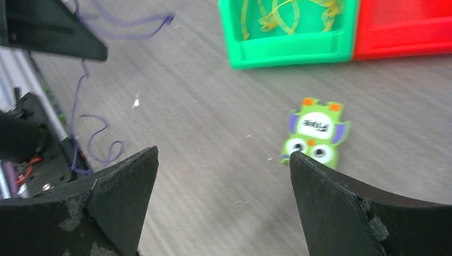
To slide the red box near (404,29) to the nearest side edge of the photo, which way should it move, left or right? Right.
Where would you grab the red box near (404,29), its right or left side, to pull it out toward the nearest side edge of the image? Right.
